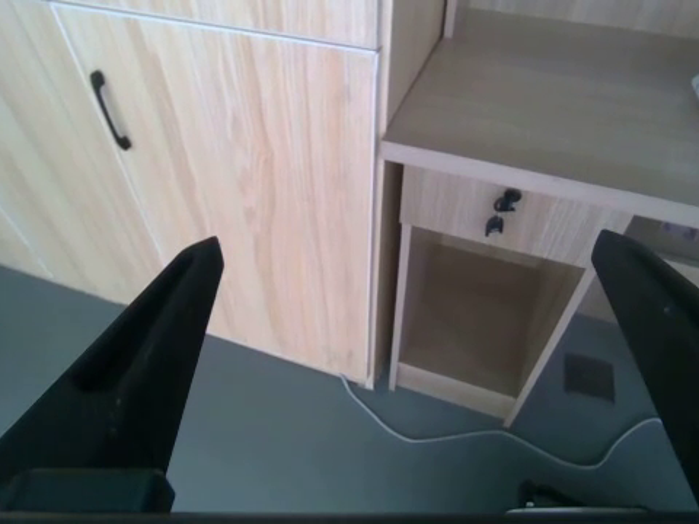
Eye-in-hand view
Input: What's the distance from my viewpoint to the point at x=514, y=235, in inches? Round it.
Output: Close to 24 in.
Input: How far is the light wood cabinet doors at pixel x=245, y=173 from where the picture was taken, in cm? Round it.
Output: Looks like 68 cm.
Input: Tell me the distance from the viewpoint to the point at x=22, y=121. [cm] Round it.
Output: Maybe 77 cm.
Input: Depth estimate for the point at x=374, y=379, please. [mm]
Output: 1004 mm.
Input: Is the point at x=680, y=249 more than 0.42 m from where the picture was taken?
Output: Yes
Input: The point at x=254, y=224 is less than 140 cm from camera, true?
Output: Yes
